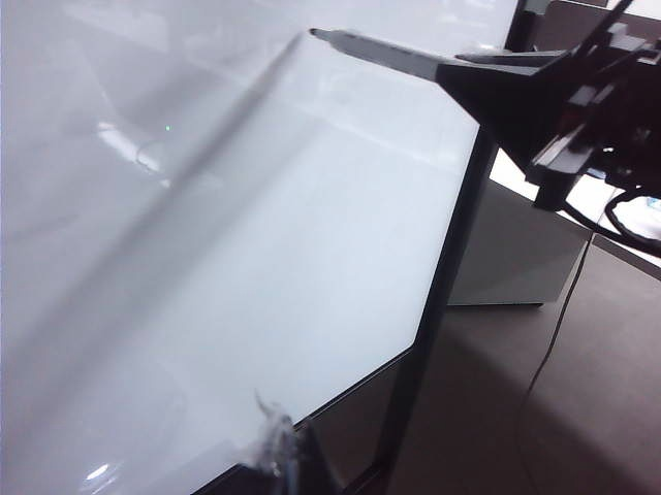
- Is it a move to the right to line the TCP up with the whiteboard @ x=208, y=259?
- no
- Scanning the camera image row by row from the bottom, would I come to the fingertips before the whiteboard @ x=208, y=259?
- yes
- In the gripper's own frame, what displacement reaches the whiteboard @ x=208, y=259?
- 3.8 inches to the left, then 4.1 inches down, then 9.9 inches forward
